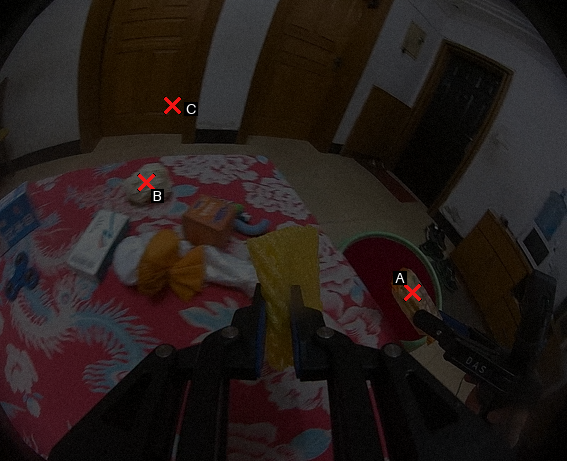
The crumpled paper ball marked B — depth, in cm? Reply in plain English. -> From the viewpoint of this photo, the crumpled paper ball marked B is 24.2 centimeters away.
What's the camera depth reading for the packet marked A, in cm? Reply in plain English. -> The packet marked A sits 18.8 centimeters from the camera.
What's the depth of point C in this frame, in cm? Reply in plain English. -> From the lens, point C is about 138.0 centimeters away.
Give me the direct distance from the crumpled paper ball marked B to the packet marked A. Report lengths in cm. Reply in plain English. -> The segment joining the crumpled paper ball marked B and the packet marked A has a length of 34.0 centimeters.
